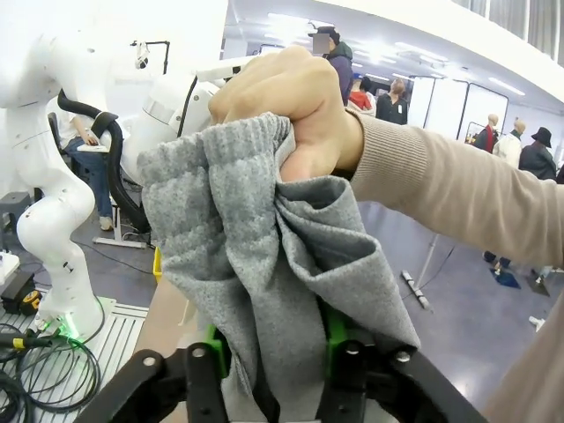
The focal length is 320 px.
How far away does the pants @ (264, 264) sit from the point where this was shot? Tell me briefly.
The camera is 0.10 metres from the pants @ (264, 264).
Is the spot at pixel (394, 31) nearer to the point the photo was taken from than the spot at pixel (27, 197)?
No
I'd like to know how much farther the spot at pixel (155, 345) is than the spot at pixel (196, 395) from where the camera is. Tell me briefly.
Around 0.52 metres deeper.
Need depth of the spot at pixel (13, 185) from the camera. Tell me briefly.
It's about 2.29 metres away.
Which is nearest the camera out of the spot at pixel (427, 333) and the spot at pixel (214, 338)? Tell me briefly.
I'd say the spot at pixel (214, 338).
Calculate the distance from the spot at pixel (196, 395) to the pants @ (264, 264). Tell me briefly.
Around 0.05 metres, point to point.
